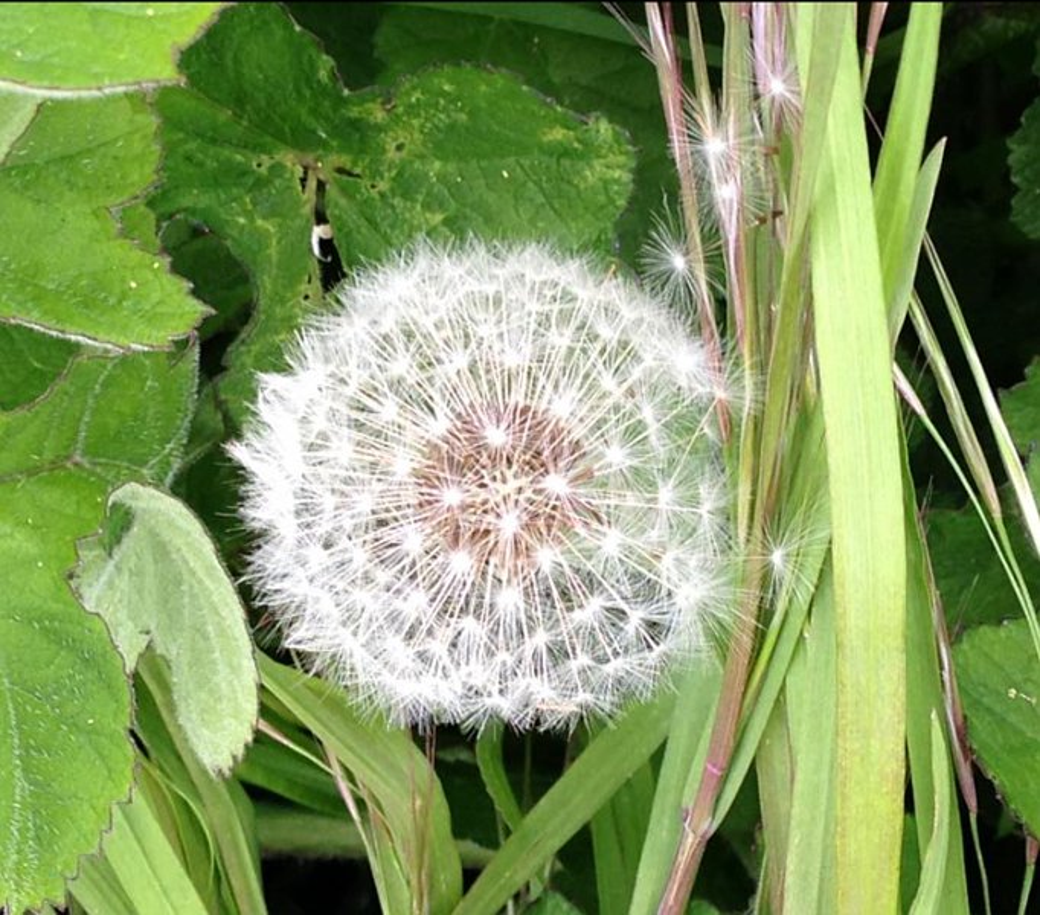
The distance from the camera to the spot at pixel [371, 571] comes out to 22.0 cm.
The distance from the camera to the broad green leaf at [176, 618] comes out to 21.8 cm.
The distance from the camera to the brown seed head center at [503, 485] comes out to 21.9 cm.
The distance from the camera to the spot at pixel [249, 188] comes out to 23.9 cm.
